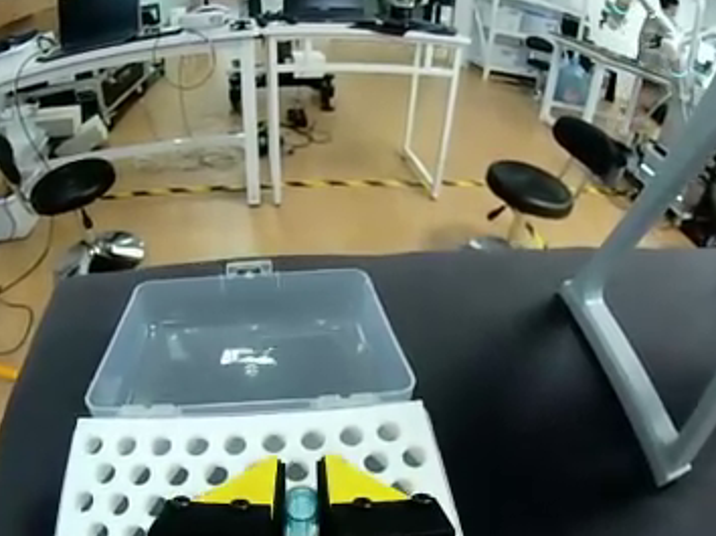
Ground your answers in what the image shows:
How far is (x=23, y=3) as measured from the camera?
1629mm

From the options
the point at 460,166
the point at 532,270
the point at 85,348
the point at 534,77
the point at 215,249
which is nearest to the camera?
the point at 85,348

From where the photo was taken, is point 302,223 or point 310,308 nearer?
point 310,308

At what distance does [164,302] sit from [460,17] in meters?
4.973

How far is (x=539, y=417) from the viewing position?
22.4 cm

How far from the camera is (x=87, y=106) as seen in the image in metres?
2.224

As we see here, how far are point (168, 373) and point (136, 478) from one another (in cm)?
10.0

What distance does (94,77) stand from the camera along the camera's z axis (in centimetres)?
214.5

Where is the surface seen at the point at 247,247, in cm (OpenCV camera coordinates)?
(-40.4, -7.7, 155.1)

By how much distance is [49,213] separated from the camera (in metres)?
1.095

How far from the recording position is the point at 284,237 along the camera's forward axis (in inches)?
63.74

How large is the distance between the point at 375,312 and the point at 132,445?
131 mm

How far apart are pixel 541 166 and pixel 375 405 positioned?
8.510 ft

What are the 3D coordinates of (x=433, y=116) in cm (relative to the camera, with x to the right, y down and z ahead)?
(54.5, -104.9, 282.9)

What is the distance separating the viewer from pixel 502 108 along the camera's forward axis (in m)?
3.207

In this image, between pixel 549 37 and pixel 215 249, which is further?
pixel 549 37

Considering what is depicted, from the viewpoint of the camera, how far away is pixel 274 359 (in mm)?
223

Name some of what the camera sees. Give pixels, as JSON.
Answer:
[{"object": "clear lidded box", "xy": [247, 340]}]
